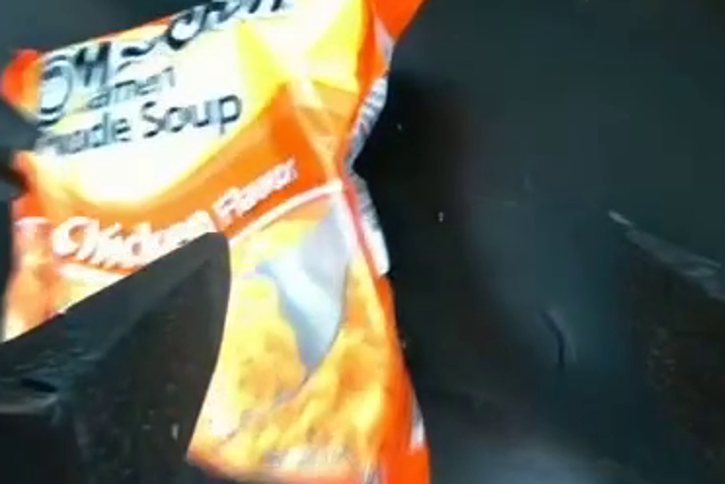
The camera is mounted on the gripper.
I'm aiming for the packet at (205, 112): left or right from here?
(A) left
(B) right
(A) left
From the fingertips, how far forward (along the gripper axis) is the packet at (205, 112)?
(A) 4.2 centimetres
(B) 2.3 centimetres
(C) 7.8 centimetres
(A) 4.2 centimetres
